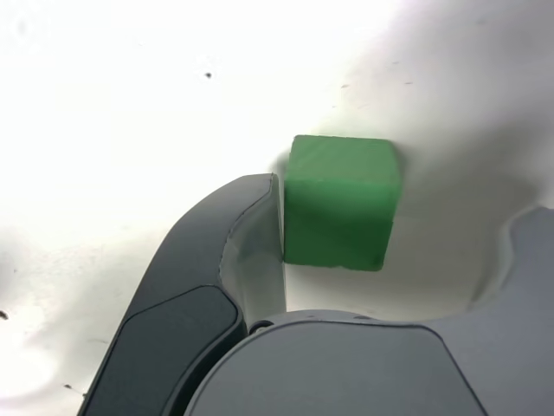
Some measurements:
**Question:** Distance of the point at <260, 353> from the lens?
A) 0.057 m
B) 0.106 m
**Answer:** A)

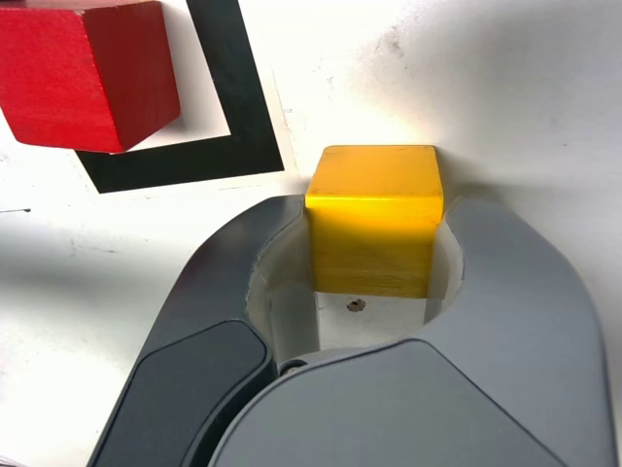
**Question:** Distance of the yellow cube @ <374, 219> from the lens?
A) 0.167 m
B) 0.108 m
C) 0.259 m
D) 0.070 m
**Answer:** B)

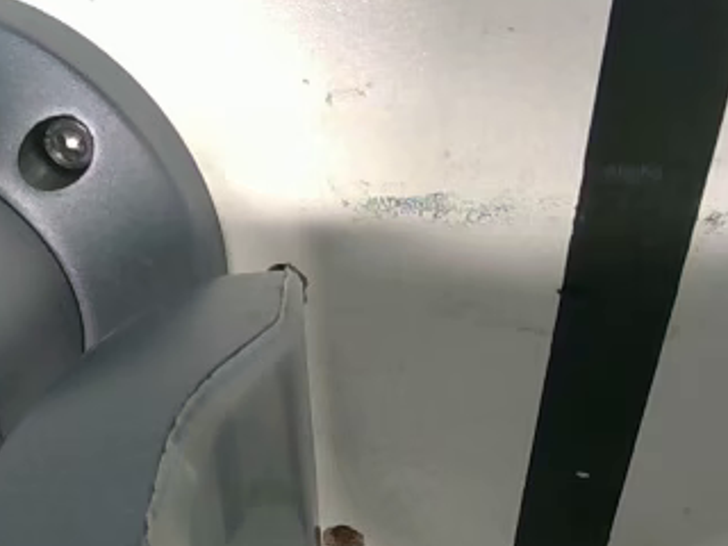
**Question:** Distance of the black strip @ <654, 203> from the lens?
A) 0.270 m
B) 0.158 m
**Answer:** B)

